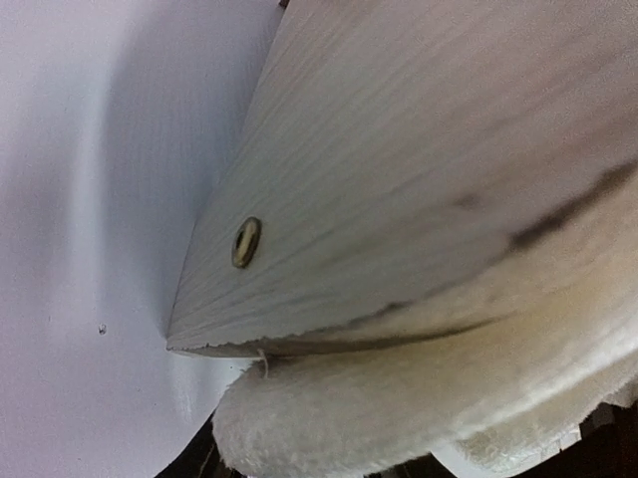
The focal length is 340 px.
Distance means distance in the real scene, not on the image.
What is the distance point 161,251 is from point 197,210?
0.031 m

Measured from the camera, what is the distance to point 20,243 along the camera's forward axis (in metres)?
0.119

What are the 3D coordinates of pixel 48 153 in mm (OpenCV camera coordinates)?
(-137, -42, 138)

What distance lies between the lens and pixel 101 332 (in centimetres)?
12.9

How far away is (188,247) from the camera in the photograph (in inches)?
6.38

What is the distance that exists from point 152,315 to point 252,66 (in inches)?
7.56

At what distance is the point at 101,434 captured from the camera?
112mm

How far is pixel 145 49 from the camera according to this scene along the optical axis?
18.9cm

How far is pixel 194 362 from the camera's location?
0.148 metres

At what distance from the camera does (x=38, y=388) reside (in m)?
0.104

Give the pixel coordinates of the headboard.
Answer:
(419, 150)

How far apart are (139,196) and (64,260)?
0.168 feet

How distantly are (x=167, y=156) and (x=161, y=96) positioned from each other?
4.5cm

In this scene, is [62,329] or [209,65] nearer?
[62,329]

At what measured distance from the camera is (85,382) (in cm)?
11.7

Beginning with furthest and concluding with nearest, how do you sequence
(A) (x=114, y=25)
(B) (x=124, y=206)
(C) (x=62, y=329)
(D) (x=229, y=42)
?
(D) (x=229, y=42)
(A) (x=114, y=25)
(B) (x=124, y=206)
(C) (x=62, y=329)

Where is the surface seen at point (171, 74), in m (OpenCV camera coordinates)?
(-0.091, -0.106, 0.195)

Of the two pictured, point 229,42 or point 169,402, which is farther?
point 229,42
